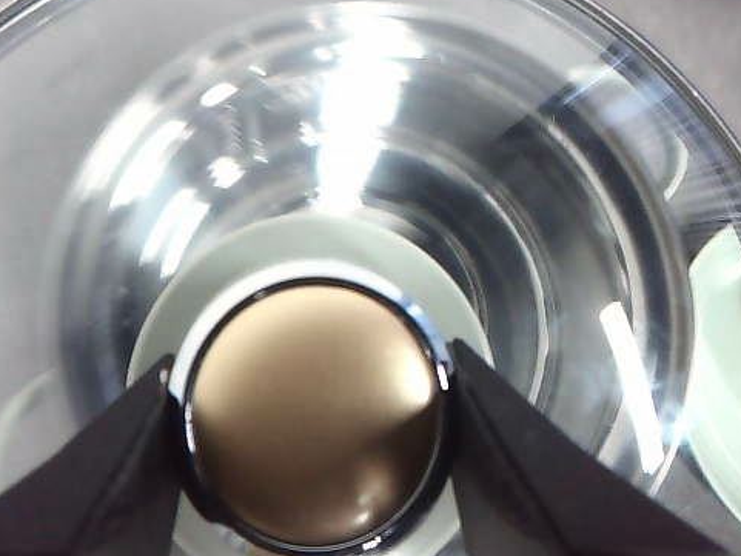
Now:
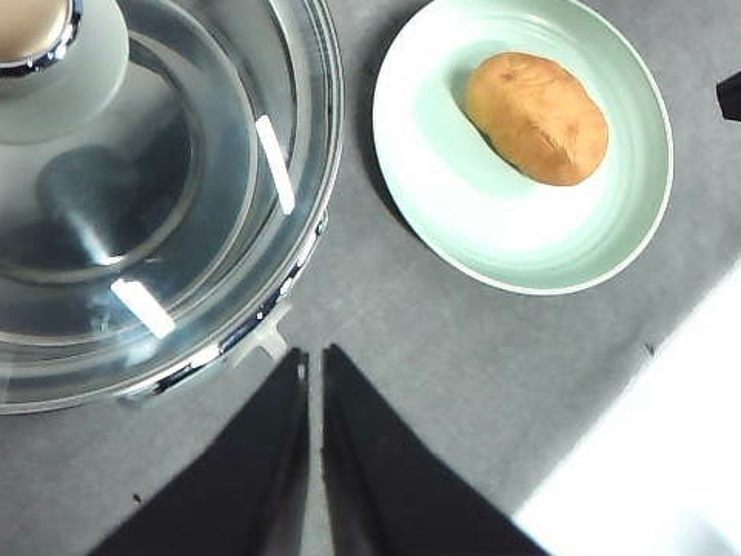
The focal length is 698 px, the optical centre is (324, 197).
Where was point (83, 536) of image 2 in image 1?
out of view
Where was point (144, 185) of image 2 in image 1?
hidden
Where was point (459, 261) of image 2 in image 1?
out of view
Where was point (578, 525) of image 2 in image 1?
out of view
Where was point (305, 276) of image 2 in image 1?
hidden
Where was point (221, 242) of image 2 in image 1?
hidden
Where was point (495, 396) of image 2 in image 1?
out of view
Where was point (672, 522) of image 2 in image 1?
out of view
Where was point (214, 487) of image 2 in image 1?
on the gripper
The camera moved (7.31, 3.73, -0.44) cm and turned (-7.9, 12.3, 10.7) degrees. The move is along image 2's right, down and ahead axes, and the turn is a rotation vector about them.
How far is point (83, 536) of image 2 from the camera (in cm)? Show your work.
Same point in image 1: out of view, so can't triangulate
Estimated depth ≈ 36.1 cm
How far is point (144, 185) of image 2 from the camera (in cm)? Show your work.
Same point in image 1: hidden, so can't triangulate
Estimated depth ≈ 37.9 cm
